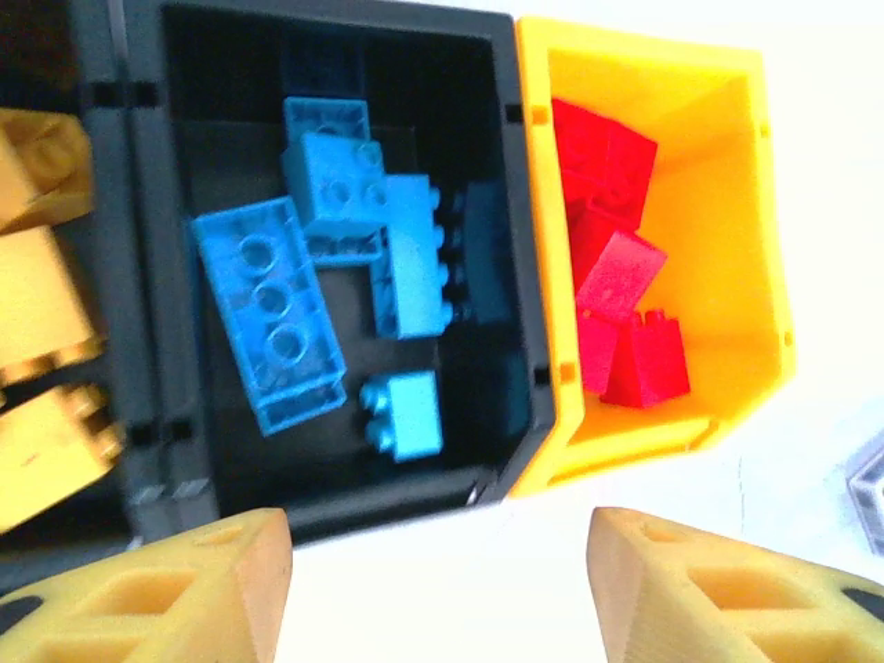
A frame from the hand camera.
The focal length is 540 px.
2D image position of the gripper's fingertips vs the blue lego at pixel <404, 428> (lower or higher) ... lower
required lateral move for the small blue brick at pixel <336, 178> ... left
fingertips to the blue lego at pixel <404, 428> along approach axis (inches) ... 4
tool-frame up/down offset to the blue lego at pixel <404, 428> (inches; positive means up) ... -2
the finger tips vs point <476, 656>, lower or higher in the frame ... higher
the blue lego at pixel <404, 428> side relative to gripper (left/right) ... left
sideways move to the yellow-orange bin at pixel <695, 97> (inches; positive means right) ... 5
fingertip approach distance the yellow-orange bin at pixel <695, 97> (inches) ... 8
